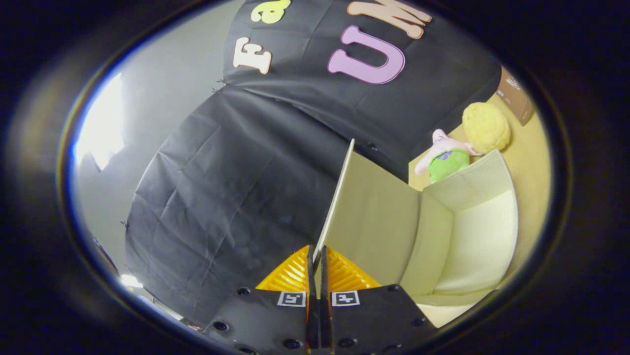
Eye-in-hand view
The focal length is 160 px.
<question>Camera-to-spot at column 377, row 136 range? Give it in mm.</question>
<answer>749</answer>
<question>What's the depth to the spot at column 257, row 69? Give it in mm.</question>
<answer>668</answer>
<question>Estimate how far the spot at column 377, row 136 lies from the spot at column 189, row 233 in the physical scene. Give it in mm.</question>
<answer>1056</answer>
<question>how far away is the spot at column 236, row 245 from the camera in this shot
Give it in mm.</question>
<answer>566</answer>
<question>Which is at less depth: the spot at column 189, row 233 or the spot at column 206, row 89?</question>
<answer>spot at column 189, row 233</answer>
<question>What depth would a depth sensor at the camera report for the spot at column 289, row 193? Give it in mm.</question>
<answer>693</answer>
